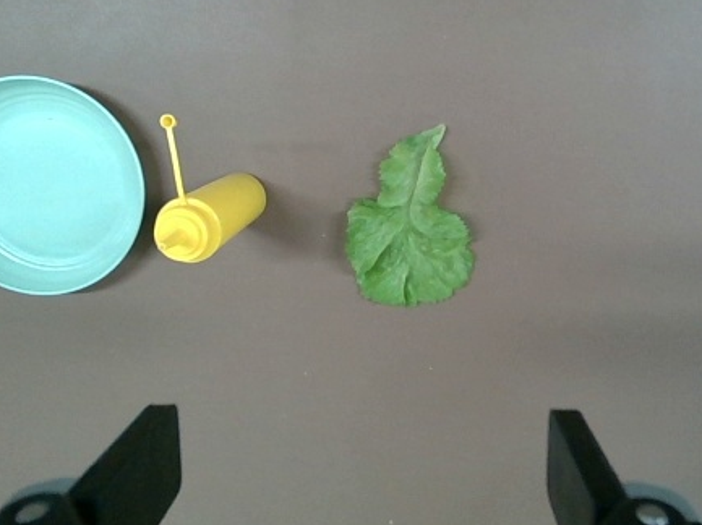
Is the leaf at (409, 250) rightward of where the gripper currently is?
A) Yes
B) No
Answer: A
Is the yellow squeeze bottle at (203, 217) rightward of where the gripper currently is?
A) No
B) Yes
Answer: A
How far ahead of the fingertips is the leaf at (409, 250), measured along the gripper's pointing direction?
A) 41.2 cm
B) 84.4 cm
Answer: A
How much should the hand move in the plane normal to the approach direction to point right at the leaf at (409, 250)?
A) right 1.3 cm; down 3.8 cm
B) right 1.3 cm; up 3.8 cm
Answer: A
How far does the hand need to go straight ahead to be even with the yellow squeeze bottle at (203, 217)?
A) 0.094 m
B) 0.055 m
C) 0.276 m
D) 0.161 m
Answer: C
